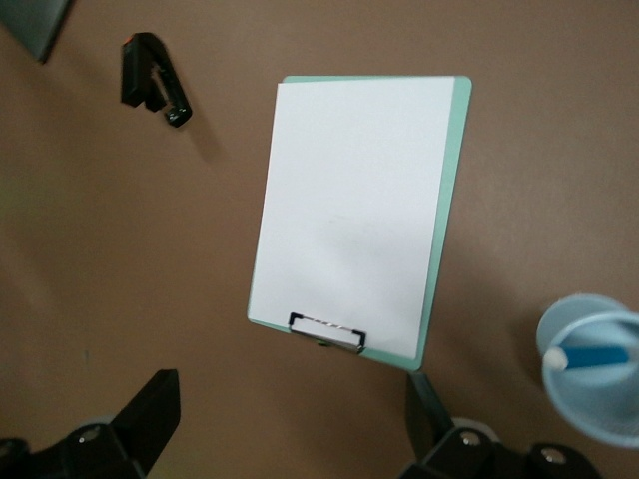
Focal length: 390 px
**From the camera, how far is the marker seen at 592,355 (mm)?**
288 mm.

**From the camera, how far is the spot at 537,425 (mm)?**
360 mm.

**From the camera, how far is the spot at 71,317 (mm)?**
641 mm.

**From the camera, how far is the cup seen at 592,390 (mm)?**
327 mm.

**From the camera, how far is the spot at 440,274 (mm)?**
397 mm.

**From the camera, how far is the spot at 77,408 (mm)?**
635 mm.

